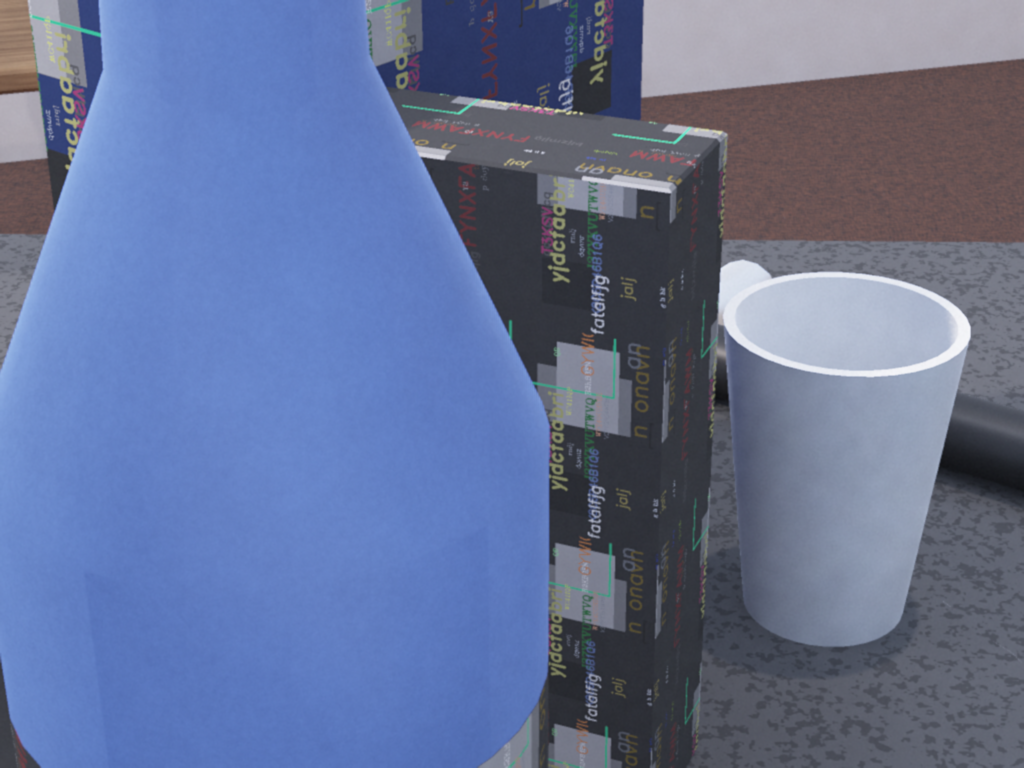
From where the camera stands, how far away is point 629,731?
0.45m

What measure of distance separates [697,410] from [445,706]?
0.20m

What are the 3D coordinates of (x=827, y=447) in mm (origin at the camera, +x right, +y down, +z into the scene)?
(82, 17, 492)

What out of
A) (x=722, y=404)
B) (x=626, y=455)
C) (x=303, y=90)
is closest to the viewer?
(x=303, y=90)

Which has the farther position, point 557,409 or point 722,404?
point 722,404

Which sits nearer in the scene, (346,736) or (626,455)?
(346,736)

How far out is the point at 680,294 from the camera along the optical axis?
0.40 m

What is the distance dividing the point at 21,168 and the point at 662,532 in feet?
9.31

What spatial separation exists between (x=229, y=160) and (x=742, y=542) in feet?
1.12

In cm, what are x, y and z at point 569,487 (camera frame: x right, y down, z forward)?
(1.3, 2.3, 42.2)

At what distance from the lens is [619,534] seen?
0.42m

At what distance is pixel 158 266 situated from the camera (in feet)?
0.71

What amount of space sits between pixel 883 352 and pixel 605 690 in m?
0.15

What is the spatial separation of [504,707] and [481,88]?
0.26m

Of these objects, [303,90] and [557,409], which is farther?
[557,409]

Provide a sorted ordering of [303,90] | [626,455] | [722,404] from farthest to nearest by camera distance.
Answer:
[722,404]
[626,455]
[303,90]

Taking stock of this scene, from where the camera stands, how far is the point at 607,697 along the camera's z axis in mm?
443

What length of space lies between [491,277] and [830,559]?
6.13 inches

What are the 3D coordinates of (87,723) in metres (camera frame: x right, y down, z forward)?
(-0.053, 0.042, 0.234)

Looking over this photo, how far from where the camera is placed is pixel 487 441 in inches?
9.18

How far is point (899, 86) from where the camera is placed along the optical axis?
11.346 ft

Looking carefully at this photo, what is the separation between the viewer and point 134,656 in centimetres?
22.5

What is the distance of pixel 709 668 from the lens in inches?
20.45
